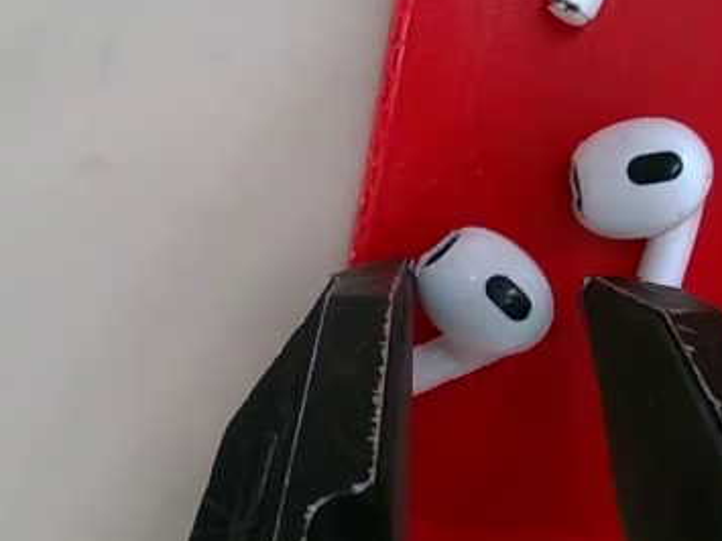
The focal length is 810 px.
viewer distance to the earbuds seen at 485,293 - 9.9 centimeters.
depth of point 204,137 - 10.3 centimeters.
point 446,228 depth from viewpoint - 10.7 centimeters.
